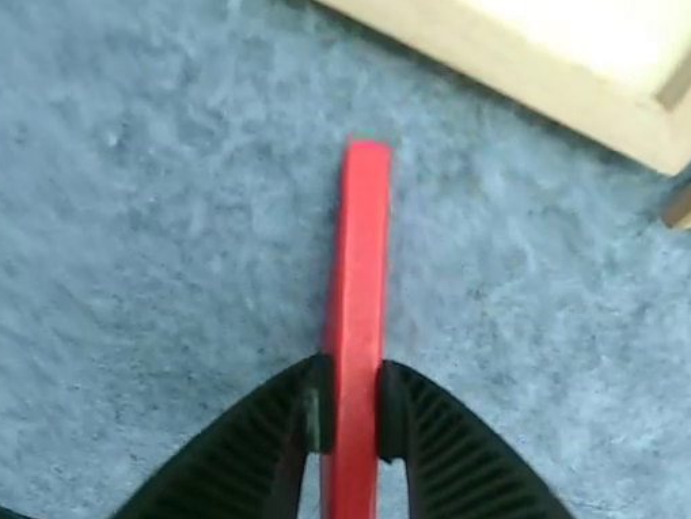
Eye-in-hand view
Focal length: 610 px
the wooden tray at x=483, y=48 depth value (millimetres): 99
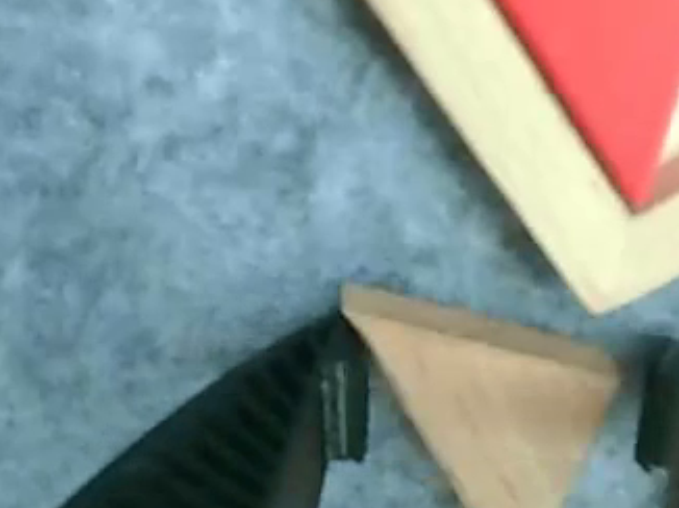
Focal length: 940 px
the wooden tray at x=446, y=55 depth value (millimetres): 90
